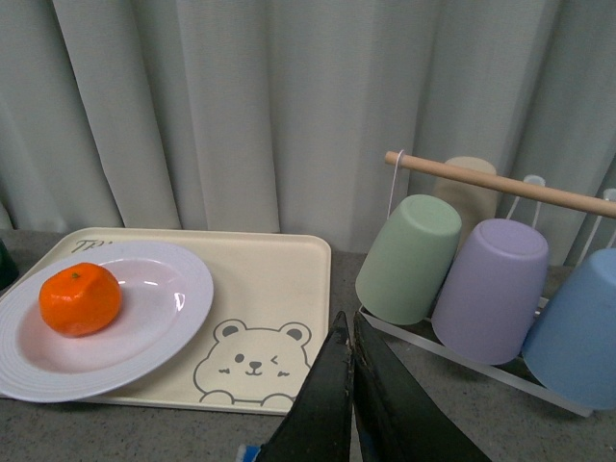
| the spot at [476, 164] depth | 16 inches |
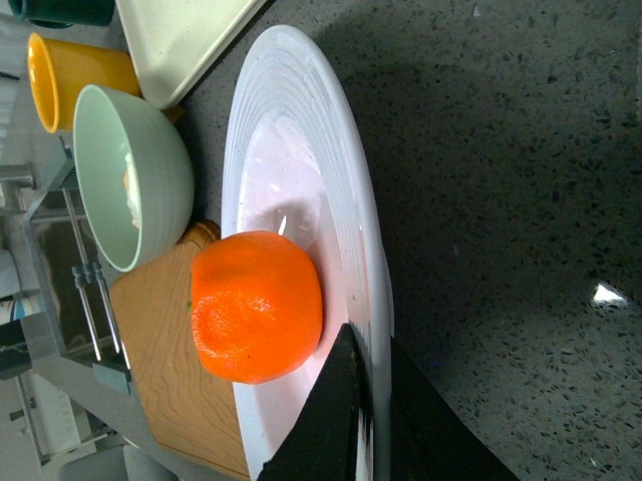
| the spot at [455, 199] depth | 6 inches |
